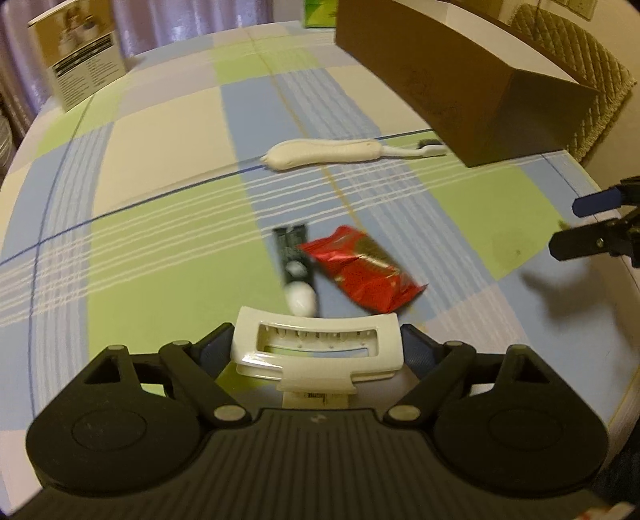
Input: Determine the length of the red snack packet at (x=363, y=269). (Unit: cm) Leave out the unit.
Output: 6.3
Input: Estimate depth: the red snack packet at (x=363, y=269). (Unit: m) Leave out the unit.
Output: 0.172
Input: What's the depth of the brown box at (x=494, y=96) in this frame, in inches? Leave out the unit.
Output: 7.7
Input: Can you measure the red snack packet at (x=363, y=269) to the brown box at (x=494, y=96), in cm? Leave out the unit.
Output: 19.3
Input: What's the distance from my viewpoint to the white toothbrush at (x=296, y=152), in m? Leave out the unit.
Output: 0.245
